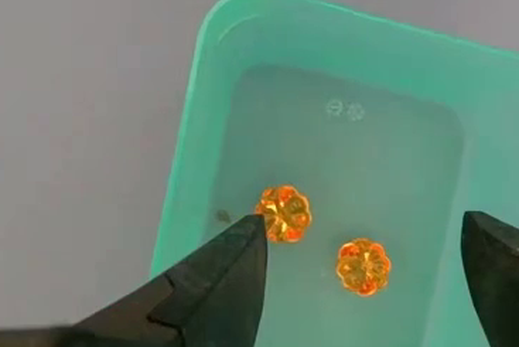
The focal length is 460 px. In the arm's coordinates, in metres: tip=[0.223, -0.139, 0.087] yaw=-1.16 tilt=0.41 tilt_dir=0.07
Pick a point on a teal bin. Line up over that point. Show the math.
Teal bin: at (512, 122)
Where the gripper would land: (313, 214)
Error right in the picture: about 0.077 m
Error up in the picture: about 0.037 m
Picture right, in the arm's axes = (cos(yaw), sin(yaw)) = (cos(-1.16), sin(-1.16)) = (0.399, -0.917)
Picture up, in the arm's axes = (-sin(yaw), cos(yaw)) = (0.917, 0.399)
Move = error right * picture right + error up * picture up = 0.077 * (0.399, -0.917) + 0.037 * (0.917, 0.399) = (0.065, -0.056) m
Goal = tip + move = (0.223, -0.139) + (0.065, -0.056) = (0.288, -0.195) m
Length of the move = sqrt(0.065^2 + (-0.056)^2) = 0.086 m
Already lined up (within 0.02 m)? 0.086 >= 0.02, so no
